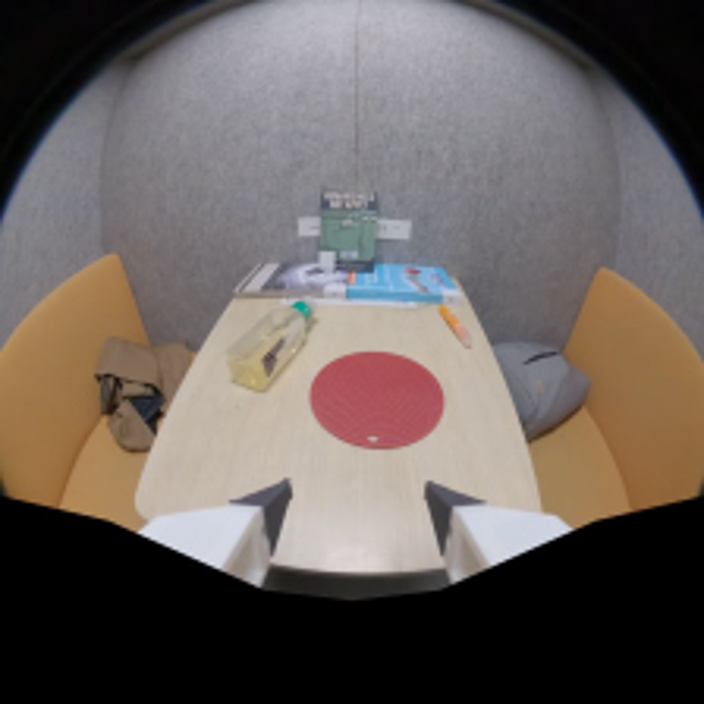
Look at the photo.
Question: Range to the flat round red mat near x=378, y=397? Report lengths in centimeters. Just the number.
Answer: 34.7

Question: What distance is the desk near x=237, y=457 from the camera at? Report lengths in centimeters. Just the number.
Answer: 27.1

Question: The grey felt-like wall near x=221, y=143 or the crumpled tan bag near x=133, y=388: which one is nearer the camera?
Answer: grey felt-like wall

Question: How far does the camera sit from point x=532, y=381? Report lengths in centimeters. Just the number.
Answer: 56.6

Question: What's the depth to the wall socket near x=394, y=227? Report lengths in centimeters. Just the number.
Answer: 65.4

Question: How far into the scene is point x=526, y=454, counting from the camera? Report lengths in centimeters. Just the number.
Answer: 26.9

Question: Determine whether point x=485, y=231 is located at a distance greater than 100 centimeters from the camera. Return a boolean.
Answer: false

